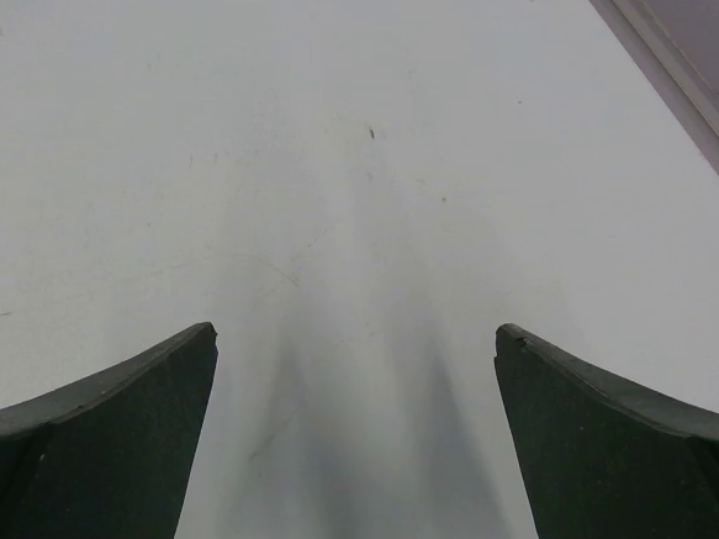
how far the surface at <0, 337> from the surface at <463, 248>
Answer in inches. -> 9.1 inches
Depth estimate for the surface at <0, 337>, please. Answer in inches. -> 9.1 inches
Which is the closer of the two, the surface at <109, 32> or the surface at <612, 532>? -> the surface at <612, 532>
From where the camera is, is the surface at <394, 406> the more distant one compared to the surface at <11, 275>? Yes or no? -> no
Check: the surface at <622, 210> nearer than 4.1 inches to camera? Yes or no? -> no
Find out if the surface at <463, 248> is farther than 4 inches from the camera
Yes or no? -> yes
